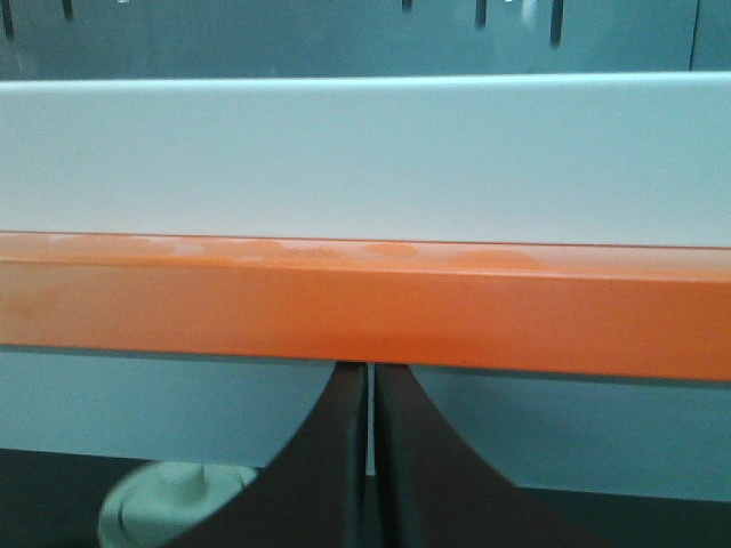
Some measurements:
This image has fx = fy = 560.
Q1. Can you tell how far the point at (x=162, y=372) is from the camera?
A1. Its depth is about 14.4 centimetres.

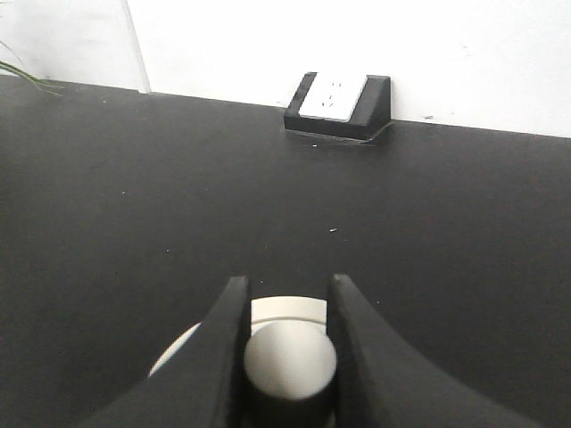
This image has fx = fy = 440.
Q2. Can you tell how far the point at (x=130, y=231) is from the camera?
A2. Its depth is about 50.8 centimetres.

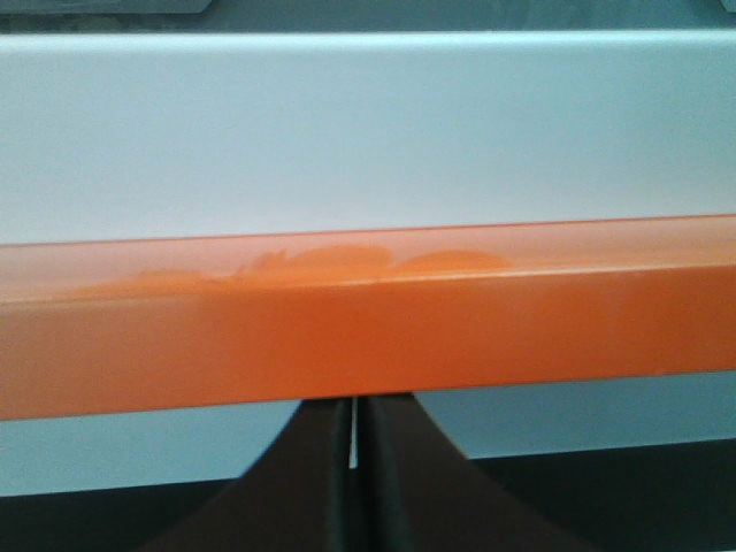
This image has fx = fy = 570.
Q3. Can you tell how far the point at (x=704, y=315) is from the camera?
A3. Its depth is about 9.9 centimetres.

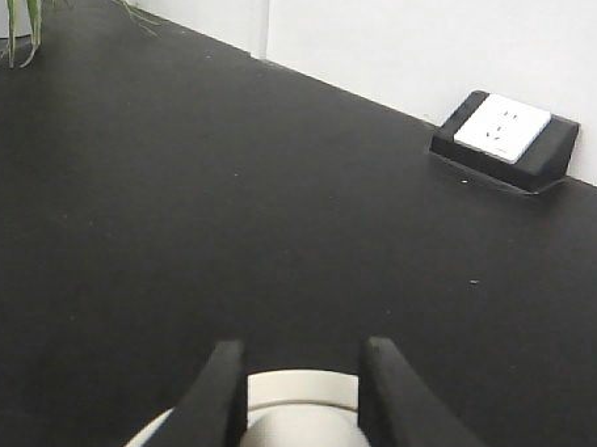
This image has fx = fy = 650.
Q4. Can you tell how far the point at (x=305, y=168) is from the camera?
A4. Its depth is about 77.8 centimetres.

